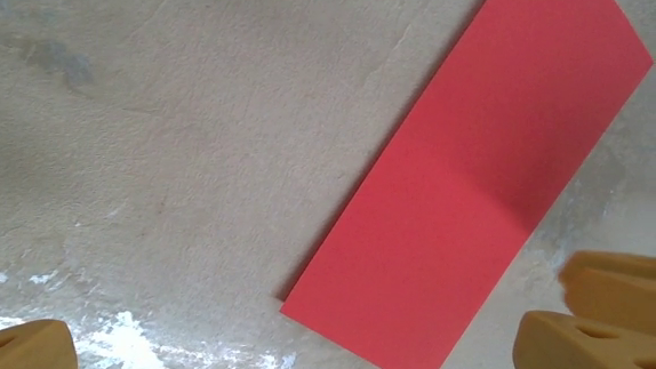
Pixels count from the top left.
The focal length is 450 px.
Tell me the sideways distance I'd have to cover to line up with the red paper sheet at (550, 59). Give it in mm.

right 123

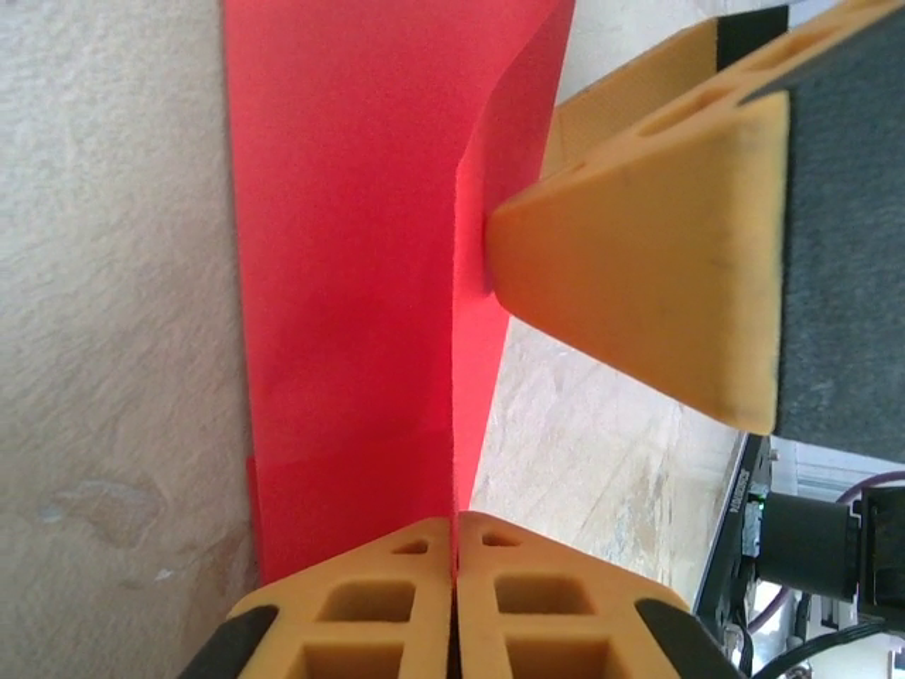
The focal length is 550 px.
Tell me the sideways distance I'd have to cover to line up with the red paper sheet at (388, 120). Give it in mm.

left 13

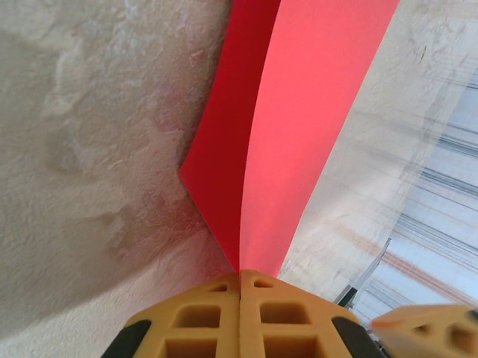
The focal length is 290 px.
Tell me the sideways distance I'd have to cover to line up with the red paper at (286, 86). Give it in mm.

right 16

